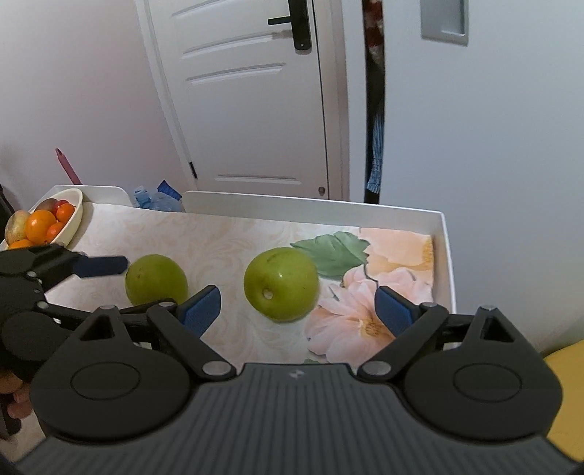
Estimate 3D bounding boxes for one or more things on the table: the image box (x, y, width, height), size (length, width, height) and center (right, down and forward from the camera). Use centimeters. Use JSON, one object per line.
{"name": "green apple", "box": [243, 247, 76, 75], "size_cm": [5.0, 4.1, 4.6], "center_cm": [-0.6, 4.0, 19.3]}

